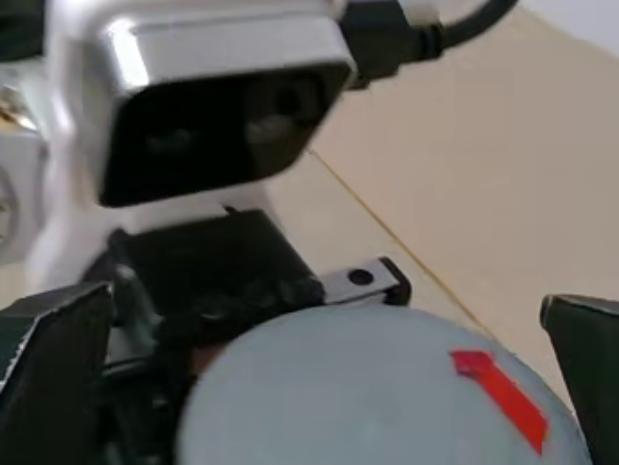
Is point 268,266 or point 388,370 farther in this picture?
point 268,266

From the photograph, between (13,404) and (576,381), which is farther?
(576,381)

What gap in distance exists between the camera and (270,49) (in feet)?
0.370

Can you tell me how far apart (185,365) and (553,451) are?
67 mm

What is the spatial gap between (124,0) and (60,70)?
0.075 ft

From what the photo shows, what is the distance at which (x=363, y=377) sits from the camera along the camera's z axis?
99mm

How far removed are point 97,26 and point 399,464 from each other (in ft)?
0.249

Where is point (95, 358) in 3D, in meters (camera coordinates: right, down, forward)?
(-0.027, 0.016, 0.090)

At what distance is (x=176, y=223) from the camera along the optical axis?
0.497 feet

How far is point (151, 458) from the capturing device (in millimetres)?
122

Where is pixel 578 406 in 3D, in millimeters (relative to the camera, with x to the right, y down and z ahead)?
(36, 23, 96)

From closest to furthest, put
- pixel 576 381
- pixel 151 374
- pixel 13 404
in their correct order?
pixel 13 404 → pixel 576 381 → pixel 151 374

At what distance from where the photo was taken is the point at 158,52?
10.5 centimetres

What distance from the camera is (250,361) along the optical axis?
10.0cm

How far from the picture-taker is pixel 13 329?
0.072 meters

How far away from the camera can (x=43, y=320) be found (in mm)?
75

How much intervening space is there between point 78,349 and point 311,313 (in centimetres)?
3.9

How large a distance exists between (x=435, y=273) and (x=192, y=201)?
1.048 feet

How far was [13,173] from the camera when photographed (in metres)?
0.189

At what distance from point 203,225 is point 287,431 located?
0.071 metres

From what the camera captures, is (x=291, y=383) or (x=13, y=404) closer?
(x=13, y=404)

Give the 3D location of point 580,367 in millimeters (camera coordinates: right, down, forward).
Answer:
(35, 18, 94)

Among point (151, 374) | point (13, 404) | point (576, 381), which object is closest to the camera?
point (13, 404)
